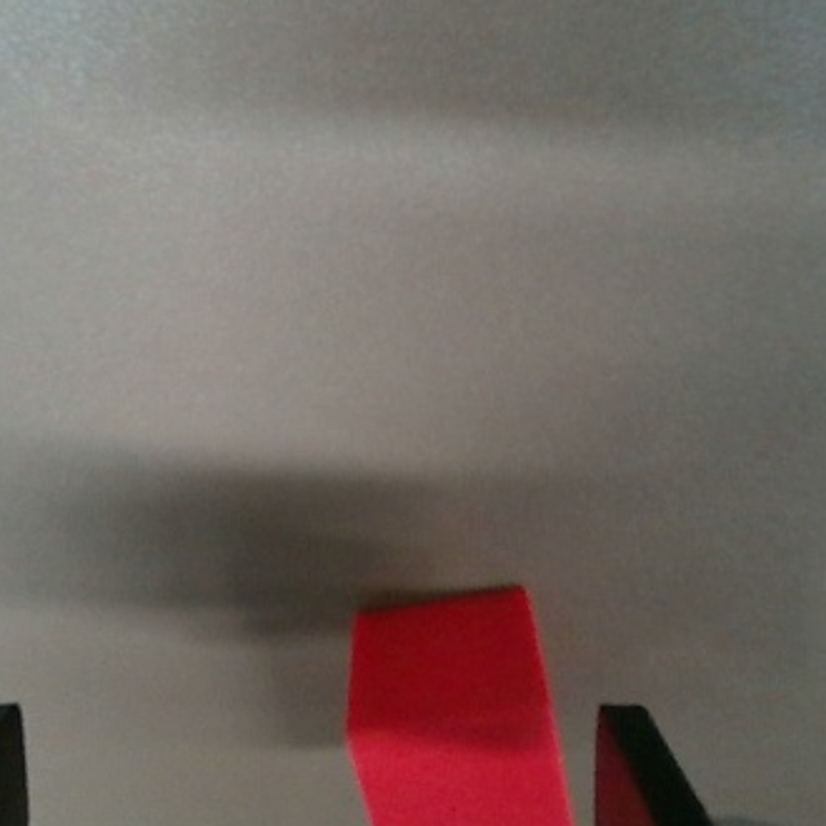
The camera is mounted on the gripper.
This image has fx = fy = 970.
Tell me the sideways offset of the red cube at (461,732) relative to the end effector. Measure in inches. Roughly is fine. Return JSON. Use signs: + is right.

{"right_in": 1}

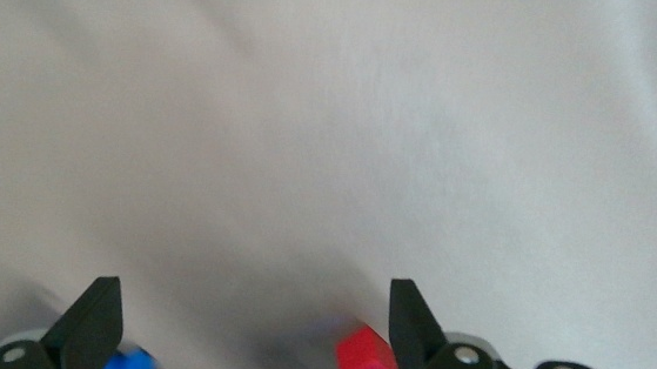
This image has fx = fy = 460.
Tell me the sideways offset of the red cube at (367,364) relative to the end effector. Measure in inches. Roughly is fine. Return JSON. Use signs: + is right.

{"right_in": 3}

